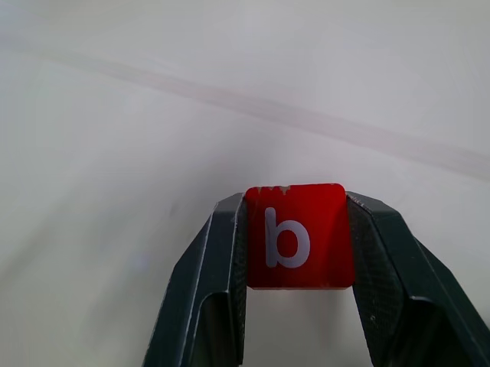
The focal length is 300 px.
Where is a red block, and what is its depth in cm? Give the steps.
Pixel: (300, 248)
Edges: (298, 185), (301, 288)
Span in the image = √((301 - 298)² + (288 - 185)²) = 103 px
Physical span ≈ 3.1 cm
Depth = focal length · physical span / span in the image = 300 · 3.1 / 103 = 9.0 cm
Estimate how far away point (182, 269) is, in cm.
6.5
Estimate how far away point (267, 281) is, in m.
0.092
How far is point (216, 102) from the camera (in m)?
0.163
